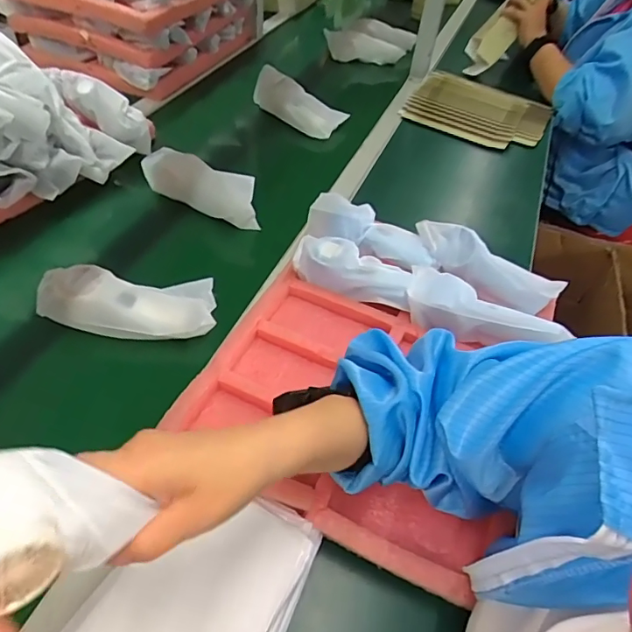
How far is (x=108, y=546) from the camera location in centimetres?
26.5

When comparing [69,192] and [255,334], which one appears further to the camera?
[69,192]

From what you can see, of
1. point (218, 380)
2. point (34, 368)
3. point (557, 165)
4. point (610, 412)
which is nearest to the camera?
point (610, 412)

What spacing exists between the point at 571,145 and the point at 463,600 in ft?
3.787

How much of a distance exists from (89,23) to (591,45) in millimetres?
1154

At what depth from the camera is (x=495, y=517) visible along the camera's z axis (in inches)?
17.31

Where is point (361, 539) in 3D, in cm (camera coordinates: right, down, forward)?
(3.9, 19.2, 42.1)

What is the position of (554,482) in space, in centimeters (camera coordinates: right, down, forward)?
(13.5, 9.5, 27.9)

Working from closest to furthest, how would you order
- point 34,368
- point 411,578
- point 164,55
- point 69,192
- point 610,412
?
point 610,412, point 411,578, point 34,368, point 69,192, point 164,55

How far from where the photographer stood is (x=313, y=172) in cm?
106.0

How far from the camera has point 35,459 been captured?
25.4 cm

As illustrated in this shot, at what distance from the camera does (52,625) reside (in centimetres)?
38.4

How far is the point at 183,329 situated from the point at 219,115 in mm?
956

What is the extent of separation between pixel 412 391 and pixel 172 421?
0.771 feet

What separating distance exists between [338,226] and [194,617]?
45.9 cm

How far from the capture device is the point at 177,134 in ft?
4.221

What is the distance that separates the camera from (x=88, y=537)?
25.8 centimetres

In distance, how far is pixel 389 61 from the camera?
1.307m

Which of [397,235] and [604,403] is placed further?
[397,235]

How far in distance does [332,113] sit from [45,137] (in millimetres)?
518

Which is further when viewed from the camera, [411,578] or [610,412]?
[411,578]

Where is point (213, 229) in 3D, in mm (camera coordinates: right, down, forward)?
(-171, -144, 818)

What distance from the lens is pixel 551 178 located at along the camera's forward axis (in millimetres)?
1327
